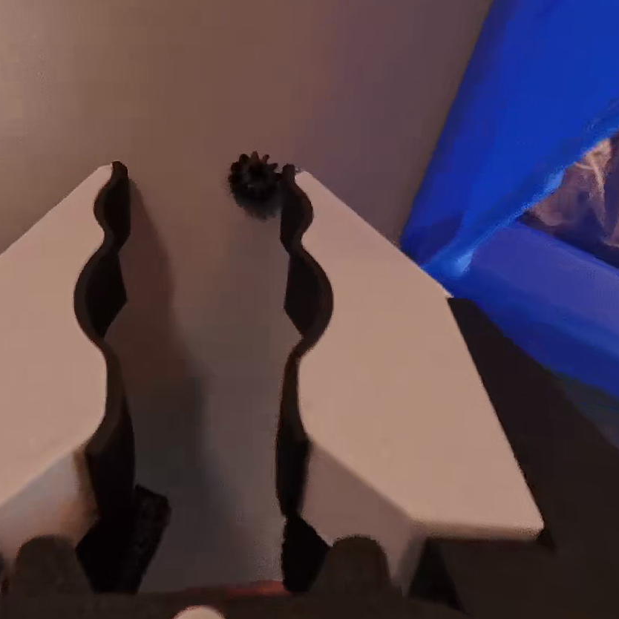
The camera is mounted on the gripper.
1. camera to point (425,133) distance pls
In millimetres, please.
170 millimetres.
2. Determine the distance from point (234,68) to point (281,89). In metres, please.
0.014 metres.
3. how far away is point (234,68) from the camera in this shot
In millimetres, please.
156 millimetres.
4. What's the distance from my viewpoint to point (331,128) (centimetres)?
16.2 centimetres.
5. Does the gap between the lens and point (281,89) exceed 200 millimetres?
No.
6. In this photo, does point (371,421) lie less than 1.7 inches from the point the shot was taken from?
No.
